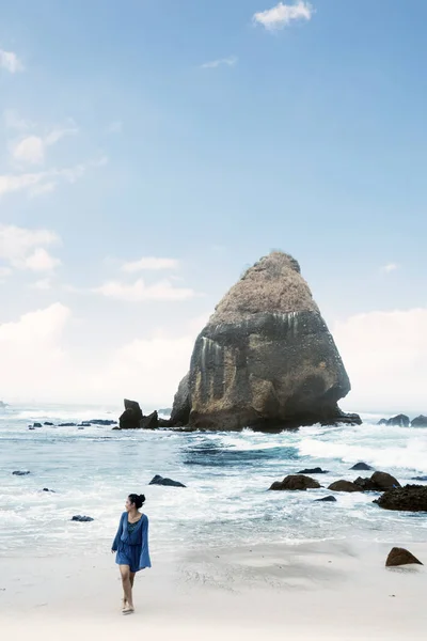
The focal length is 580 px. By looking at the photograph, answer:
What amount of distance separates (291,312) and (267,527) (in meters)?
44.0

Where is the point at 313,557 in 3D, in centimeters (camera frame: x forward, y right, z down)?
(1118, 191, 452)

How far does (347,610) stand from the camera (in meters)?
8.08

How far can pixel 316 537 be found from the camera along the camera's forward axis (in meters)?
12.8

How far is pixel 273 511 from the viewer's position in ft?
51.9

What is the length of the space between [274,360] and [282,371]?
1.37 metres

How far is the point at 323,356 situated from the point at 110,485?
36.9m

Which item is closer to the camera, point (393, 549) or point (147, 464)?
point (393, 549)

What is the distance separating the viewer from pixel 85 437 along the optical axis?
48406 mm

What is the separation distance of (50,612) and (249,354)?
48197 mm

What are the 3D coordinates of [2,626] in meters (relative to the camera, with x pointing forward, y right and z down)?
(7.13, -2.57, 3.73)

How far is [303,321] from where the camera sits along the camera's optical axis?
185ft

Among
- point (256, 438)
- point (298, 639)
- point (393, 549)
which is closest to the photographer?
point (298, 639)

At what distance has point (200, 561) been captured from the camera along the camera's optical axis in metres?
10.7

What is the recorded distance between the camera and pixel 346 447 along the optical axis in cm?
3494

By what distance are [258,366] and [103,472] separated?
31563 millimetres

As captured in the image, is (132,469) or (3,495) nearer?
(3,495)

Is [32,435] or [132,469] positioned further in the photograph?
[32,435]

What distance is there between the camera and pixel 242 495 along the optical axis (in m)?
18.6

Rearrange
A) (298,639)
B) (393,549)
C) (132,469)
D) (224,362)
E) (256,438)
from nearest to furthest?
(298,639), (393,549), (132,469), (256,438), (224,362)

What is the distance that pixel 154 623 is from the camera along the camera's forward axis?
7.35 m

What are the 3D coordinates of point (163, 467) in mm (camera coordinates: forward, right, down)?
(26734, -2271, 6716)

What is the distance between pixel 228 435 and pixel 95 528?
36662mm
